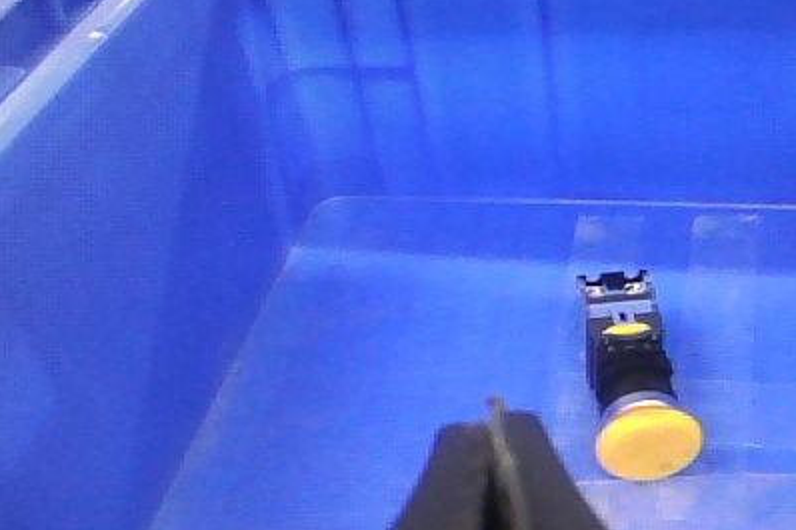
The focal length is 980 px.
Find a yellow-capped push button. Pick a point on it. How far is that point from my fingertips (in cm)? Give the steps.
Where the fingertips would meet: at (497, 493), depth ≈ 11.7 cm
Yellow-capped push button: at (653, 441), depth ≈ 36.6 cm
Forward = object depth - fingertip depth = 36.6 - 11.7 = 24.9 cm
Right of the fingertips ≈ 6.4 cm
Down from the fingertips ≈ 4.9 cm
Straight-line distance = sqrt(forward^2 + right^2 + down^2) = sqrt(24.9^2 + 6.4^2 + 4.9^2) = 26.2 cm
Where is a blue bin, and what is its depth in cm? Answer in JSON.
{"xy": [289, 211], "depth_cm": 48.7}
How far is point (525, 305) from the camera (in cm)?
44.2
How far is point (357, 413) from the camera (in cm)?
41.1
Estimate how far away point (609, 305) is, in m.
0.389
